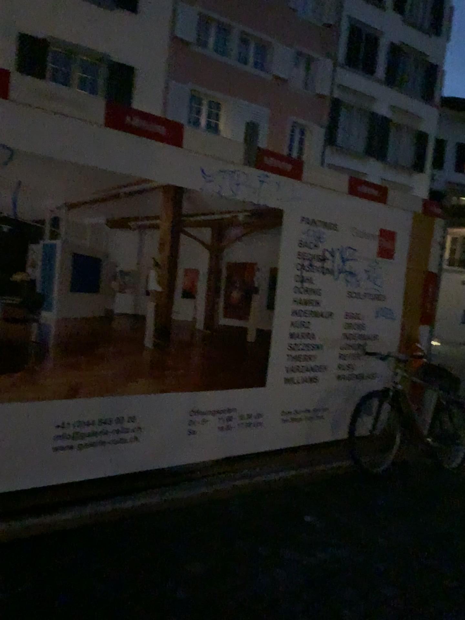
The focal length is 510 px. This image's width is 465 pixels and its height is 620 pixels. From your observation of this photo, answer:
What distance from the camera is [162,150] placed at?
10.1ft

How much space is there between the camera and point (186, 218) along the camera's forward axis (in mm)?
3229

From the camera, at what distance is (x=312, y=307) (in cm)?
397

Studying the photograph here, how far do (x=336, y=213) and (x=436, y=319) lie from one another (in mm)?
1549

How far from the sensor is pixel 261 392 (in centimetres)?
371

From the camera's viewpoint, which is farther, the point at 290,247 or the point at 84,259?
the point at 290,247

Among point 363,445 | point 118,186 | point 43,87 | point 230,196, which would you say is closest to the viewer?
point 43,87

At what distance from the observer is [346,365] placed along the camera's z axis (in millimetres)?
4250

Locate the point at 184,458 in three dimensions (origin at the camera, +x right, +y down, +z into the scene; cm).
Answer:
(-31, 101, 336)

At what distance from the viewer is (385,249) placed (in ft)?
14.4

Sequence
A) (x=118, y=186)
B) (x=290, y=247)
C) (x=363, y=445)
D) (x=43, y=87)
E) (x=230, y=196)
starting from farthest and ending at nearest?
(x=363, y=445)
(x=290, y=247)
(x=230, y=196)
(x=118, y=186)
(x=43, y=87)

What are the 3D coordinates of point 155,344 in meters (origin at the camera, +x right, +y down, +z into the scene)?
(-0.47, 0.25, 3.14)

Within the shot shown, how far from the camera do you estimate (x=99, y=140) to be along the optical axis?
283 centimetres

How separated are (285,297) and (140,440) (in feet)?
4.63

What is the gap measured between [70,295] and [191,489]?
1433mm

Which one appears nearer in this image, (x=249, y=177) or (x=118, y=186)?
(x=118, y=186)

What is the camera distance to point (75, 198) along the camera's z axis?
9.14ft

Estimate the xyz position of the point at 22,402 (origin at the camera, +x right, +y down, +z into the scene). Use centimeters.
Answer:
(-110, 52, 269)

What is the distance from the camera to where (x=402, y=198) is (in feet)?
14.8

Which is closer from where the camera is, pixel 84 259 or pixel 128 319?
pixel 84 259

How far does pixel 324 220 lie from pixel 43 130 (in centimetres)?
215

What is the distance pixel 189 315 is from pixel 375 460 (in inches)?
81.9

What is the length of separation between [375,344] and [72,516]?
2.82 metres
